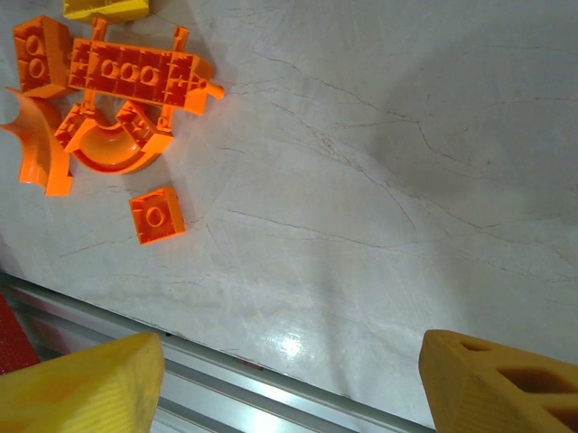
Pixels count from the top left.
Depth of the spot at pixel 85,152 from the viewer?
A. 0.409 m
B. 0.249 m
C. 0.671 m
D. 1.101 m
B
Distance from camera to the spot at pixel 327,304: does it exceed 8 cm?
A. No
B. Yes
B
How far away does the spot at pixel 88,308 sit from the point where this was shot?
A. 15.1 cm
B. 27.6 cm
B
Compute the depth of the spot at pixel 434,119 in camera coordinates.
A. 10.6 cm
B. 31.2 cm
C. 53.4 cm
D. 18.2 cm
D
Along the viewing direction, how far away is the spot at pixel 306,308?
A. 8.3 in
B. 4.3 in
A
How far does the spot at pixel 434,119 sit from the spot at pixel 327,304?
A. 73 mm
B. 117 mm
B
